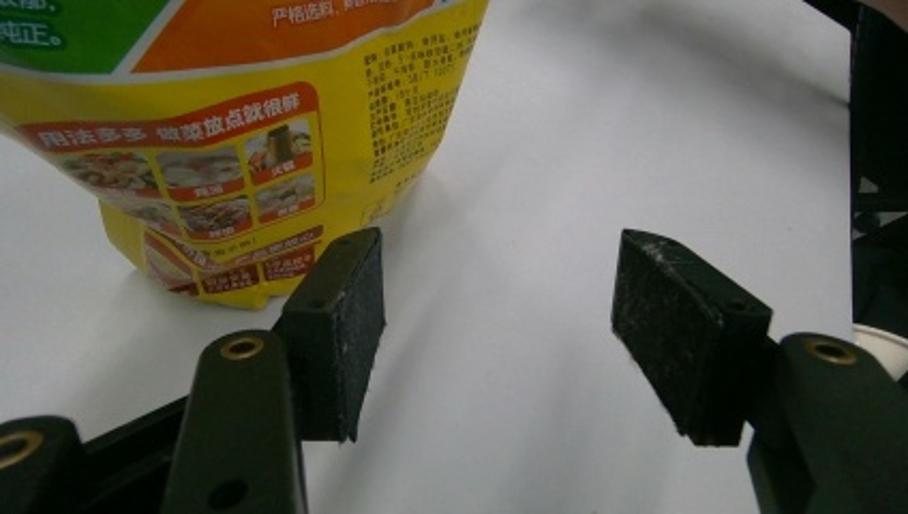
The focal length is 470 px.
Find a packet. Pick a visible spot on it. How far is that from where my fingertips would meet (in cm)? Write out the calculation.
Where the fingertips would meet: pixel (495, 265), depth ~ 11.2 cm
Packet: pixel (240, 116), depth ~ 9.1 cm
Ahead = object depth - fingertip depth = 9.1 - 11.2 = -2.1 cm
Right of the fingertips ~ -5.2 cm
Down from the fingertips ~ -3.0 cm
Total distance = sqrt(ahead**2 + right**2 + down**2) = sqrt((-2.1)**2 + (-5.2)**2 + (-3.0)**2) = 6.4 cm
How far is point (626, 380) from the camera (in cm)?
19.3
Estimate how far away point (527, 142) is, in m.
0.24
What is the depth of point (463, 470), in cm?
15.9
